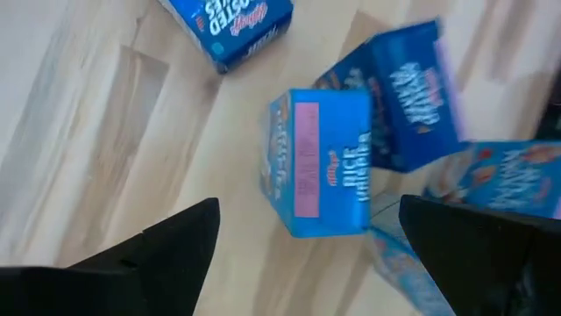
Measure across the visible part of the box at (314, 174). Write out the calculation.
Real size ~ 6.8 cm
Opposite edges: (314, 236), (316, 91)
Size in pixels = sqrt((316 - 314)**2 + (236 - 91)**2) = 145 px
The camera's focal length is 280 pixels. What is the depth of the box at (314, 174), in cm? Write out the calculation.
Depth = focal length * real size / size in pixels = 280 * 6.8 / 145 = 13.1 cm
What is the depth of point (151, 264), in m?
0.065
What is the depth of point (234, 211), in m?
0.253
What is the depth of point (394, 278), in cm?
23.5
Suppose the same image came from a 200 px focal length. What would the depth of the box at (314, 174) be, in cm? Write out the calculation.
Depth = focal length * real size / size in pixels = 200 * 6.8 / 145 = 9.4 cm
